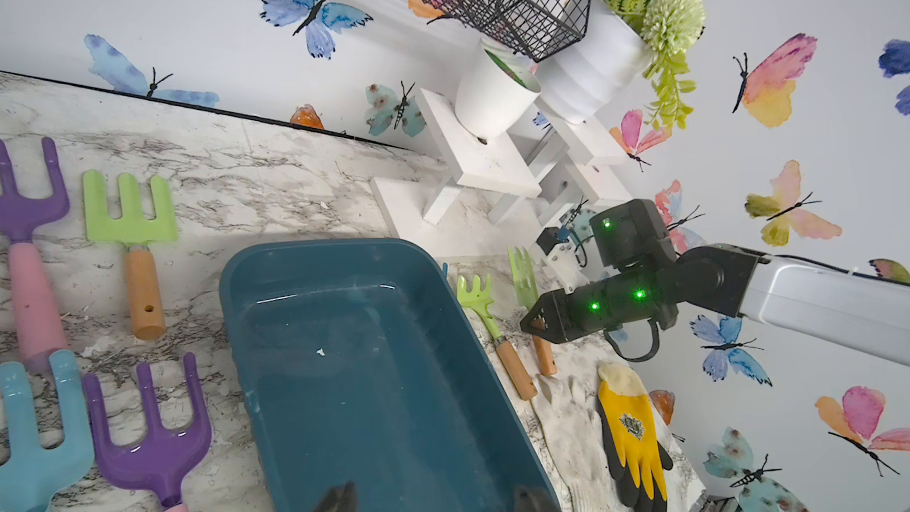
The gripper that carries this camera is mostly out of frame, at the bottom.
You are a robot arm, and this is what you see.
Estimate how far the yellow handle at (x=143, y=290) sits to the left or right of the gripper tips. Use centimetres.
left 24.6 centimeters
camera to the light blue hand rake at (x=18, y=486) distance pls
Use centimetres.
24.5 centimeters
Sideways move to line up with the light blue hand rake at (x=18, y=486), please. Use centimetres.
left 26.6 centimeters
if the hand moves 50 centimeters straight ahead, does it still fall short of the yellow handle at (x=143, y=290)
no
